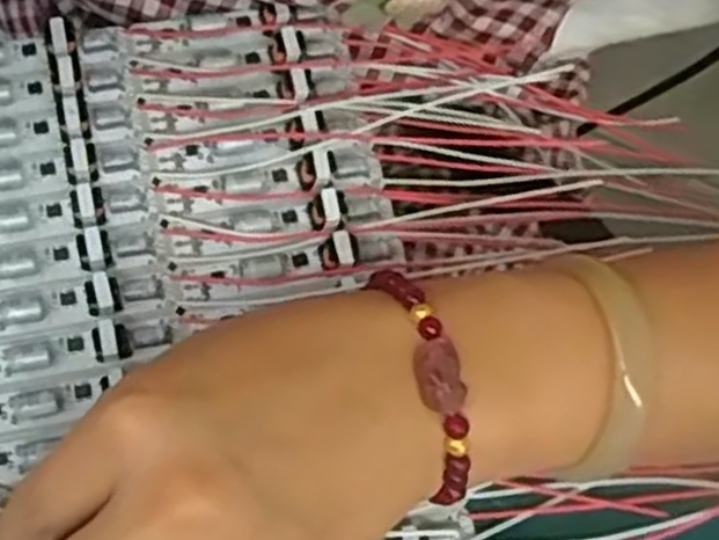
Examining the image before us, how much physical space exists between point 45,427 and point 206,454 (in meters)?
0.091

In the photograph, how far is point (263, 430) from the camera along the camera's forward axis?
0.198 metres

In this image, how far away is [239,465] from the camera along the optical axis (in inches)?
7.55

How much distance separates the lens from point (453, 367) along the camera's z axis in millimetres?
225

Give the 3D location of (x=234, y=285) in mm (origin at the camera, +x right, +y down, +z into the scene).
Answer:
(-40, 5, 282)

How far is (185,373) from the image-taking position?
20.2 centimetres

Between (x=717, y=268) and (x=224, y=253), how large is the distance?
0.138 meters

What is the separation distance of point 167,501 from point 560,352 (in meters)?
0.108

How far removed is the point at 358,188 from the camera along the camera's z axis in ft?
0.996

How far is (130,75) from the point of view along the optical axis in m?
0.298

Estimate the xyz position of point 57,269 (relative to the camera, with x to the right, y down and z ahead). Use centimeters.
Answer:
(-9.6, 0.0, 27.1)

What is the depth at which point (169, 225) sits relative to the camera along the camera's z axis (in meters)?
0.285

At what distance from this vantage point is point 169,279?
28.0 centimetres

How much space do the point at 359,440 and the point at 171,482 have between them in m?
0.050

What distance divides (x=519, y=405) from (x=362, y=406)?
42mm

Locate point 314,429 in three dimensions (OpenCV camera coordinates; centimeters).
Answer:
(-1.1, 3.7, 20.6)

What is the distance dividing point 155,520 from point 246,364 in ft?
0.142

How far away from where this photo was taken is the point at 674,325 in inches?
9.50
